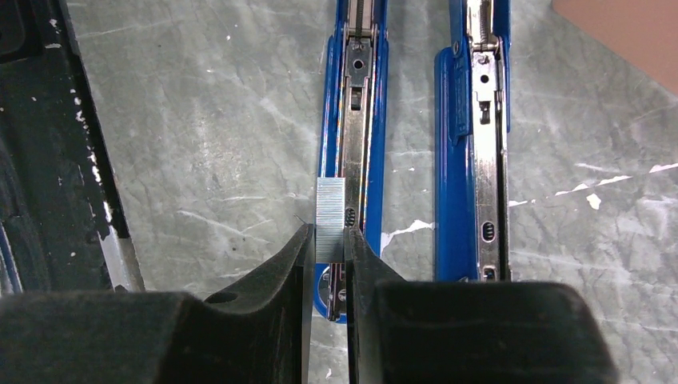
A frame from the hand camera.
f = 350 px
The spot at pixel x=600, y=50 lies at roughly 18.4 centimetres from the camera.
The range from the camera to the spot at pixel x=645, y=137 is 18.6 centimetres.
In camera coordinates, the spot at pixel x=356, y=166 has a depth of 16.5 centimetres.
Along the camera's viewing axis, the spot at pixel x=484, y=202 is 16.2 centimetres out.
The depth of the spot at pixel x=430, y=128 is 18.7 centimetres.
